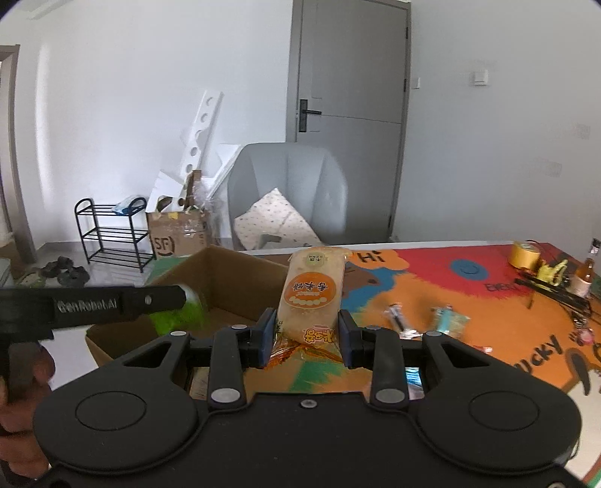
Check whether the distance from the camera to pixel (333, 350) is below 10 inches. Yes.
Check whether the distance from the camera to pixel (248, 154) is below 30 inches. No.
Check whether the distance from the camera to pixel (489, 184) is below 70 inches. Yes.
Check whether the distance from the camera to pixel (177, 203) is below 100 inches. Yes.
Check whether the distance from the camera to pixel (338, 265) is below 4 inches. No.
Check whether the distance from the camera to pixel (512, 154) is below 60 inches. Yes.
